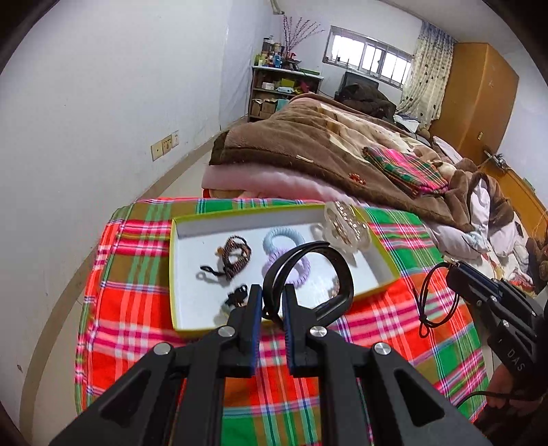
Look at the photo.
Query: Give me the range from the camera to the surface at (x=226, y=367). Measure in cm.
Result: Around 6.5cm
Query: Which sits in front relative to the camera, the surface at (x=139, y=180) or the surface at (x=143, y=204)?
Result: The surface at (x=143, y=204)
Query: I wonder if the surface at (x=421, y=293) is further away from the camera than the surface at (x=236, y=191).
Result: No
